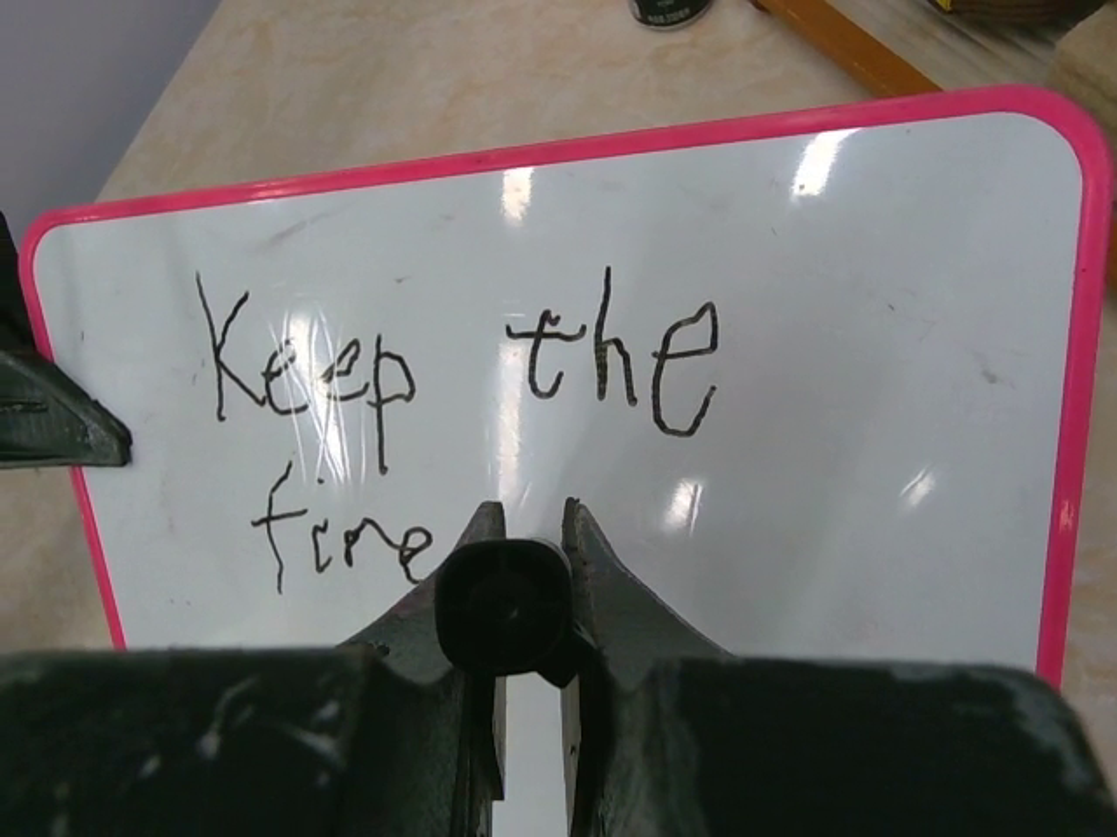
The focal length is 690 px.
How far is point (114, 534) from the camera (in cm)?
27.7
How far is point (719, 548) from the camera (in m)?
0.20
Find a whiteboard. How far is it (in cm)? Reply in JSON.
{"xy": [828, 445], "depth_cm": 18.2}
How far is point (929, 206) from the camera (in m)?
0.16
